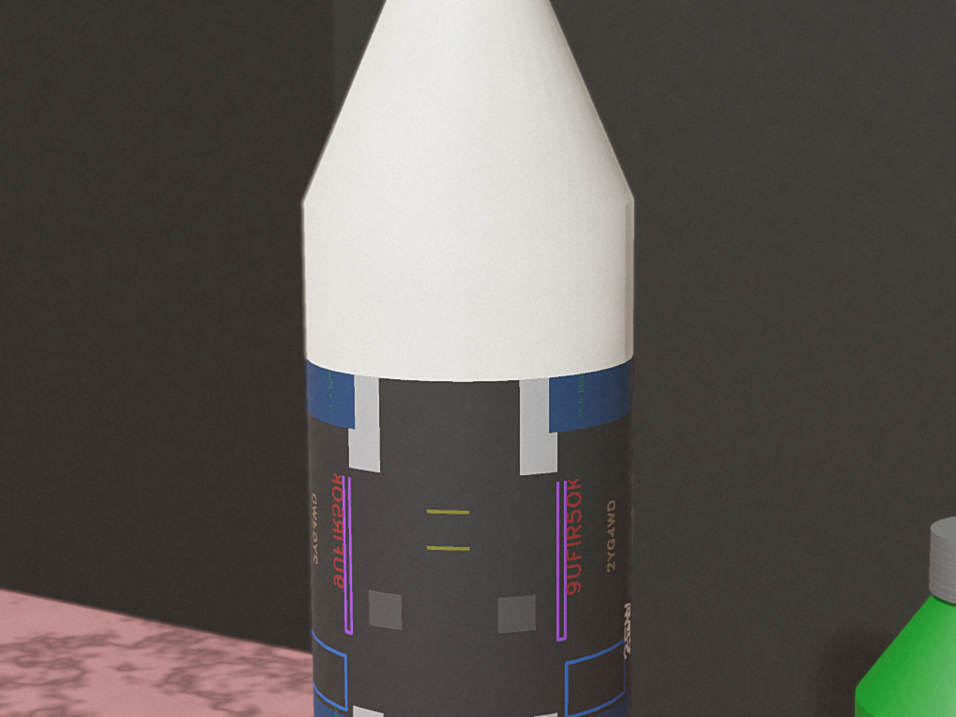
Distance of the point at (213, 148) relative to the point at (638, 430)?
a. 1.20 metres
b. 0.35 metres
c. 2.24 metres
d. 0.65 metres

c.

Report the depth value at the point at (213, 148).
a. 1.99 metres
b. 3.17 metres
c. 1.25 metres

b.

Between the point at (646, 238) and the point at (325, 132), what's closest to the camera?
a. the point at (325, 132)
b. the point at (646, 238)

b.

Which is the more faraway one, the point at (232, 133) or the point at (638, 430)?
a. the point at (638, 430)
b. the point at (232, 133)

b.

need distance the point at (232, 133) to the point at (646, 238)
a. 2.23 metres
b. 4.29 metres

a.

